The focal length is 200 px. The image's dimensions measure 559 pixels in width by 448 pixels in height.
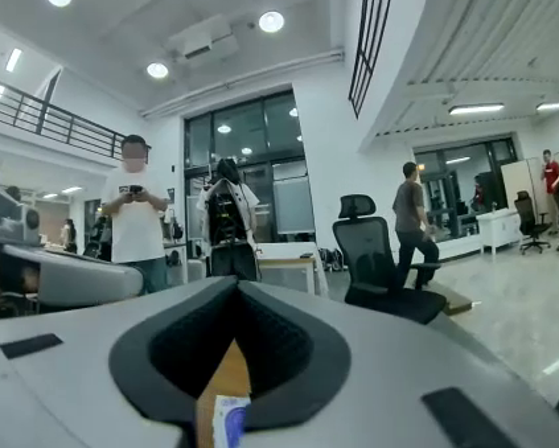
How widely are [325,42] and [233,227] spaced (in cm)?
474.9

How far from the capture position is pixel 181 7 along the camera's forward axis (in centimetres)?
212.8

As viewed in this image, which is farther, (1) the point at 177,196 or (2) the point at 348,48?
(1) the point at 177,196

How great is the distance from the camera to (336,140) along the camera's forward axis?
3.999m

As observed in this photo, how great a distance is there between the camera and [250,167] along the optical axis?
465.7 cm

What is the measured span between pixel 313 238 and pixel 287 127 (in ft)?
8.697

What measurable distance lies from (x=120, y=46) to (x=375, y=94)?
538.4 centimetres

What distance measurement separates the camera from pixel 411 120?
3.161m

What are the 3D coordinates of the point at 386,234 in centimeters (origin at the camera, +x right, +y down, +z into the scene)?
(82.7, 10.2, 152.2)

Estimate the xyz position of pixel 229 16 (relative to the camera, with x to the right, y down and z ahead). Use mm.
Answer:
(-843, -4163, 2608)

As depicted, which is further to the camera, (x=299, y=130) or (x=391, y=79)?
(x=299, y=130)

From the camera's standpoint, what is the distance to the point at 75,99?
2.436 metres

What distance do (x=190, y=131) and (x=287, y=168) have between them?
10.081 feet

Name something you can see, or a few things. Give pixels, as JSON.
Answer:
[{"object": "pack", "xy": [227, 424]}]

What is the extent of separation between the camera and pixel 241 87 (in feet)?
13.723

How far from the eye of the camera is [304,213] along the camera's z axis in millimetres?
4453

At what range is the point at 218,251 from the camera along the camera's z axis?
128.7 centimetres
